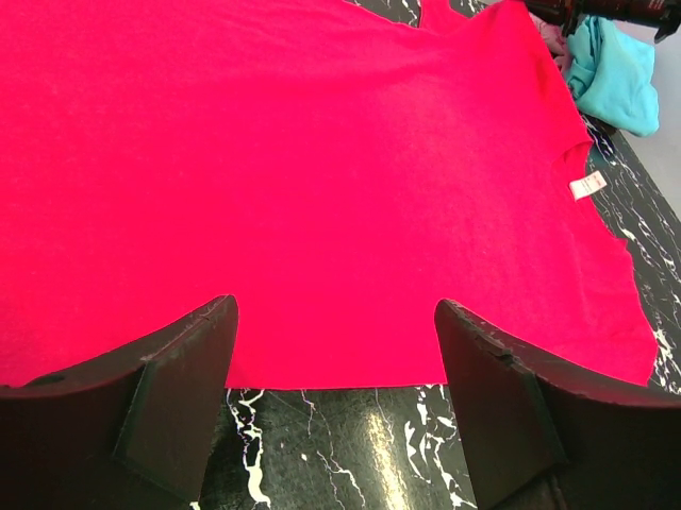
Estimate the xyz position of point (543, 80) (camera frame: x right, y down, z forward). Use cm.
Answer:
(28.6, -25.4, 58.4)

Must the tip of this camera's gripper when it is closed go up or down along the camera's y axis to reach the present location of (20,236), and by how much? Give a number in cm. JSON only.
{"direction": "up", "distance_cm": 3.2}

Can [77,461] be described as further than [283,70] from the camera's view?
No

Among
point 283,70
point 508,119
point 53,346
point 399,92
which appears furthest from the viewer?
point 508,119

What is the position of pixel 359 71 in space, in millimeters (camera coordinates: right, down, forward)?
(18, -202, 444)

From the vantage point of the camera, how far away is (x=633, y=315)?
1.475 ft

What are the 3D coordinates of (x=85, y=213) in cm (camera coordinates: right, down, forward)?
(-15.6, -2.8, 25.0)

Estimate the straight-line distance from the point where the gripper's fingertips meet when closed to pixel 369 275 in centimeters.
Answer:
17.7

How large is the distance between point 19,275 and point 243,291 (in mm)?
121

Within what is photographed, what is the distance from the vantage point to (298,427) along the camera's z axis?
249 millimetres

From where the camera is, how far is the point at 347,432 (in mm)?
261

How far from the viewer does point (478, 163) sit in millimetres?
465

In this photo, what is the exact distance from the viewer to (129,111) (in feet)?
0.973

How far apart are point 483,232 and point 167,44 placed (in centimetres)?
33.1

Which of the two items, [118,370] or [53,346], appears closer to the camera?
[118,370]

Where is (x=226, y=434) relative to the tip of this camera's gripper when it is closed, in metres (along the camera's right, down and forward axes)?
(-0.063, 0.079, 0.081)

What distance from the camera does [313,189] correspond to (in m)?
0.339

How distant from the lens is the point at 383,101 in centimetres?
44.0

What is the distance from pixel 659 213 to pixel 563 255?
31.2 cm

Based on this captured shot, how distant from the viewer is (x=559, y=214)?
19.12 inches

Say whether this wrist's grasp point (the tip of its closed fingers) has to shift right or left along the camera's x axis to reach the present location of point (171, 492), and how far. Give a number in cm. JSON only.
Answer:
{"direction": "left", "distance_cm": 3.7}

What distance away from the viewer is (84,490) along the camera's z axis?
6.6 centimetres

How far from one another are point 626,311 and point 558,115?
28.7 cm

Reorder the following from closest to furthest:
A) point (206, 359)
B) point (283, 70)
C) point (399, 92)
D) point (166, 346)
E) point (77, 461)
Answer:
point (77, 461) < point (166, 346) < point (206, 359) < point (283, 70) < point (399, 92)

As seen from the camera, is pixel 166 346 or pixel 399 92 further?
pixel 399 92

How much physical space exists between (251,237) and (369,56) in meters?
0.291

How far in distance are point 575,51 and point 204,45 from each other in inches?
23.03
